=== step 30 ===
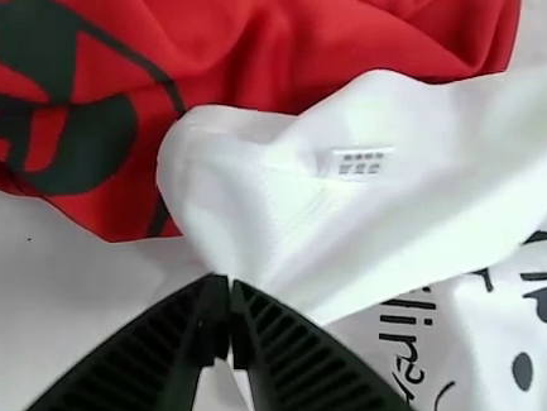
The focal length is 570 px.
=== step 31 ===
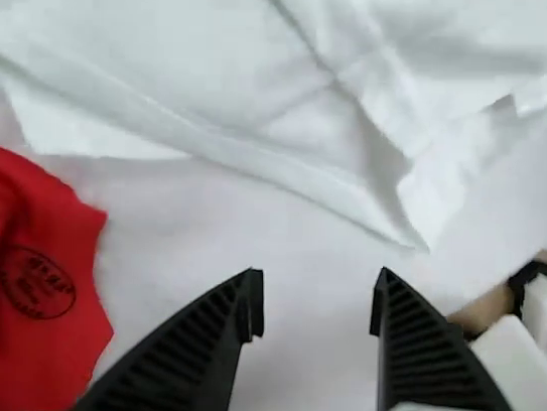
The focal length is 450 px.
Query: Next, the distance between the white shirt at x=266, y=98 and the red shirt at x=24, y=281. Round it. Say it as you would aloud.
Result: eleven centimetres
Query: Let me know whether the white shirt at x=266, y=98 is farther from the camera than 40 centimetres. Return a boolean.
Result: false
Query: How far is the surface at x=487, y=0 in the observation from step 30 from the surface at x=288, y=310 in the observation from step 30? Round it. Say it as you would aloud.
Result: eleven centimetres
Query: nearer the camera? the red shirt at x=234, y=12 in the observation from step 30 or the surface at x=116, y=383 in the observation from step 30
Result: the surface at x=116, y=383 in the observation from step 30
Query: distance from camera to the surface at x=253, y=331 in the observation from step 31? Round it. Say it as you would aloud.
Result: thirteen centimetres
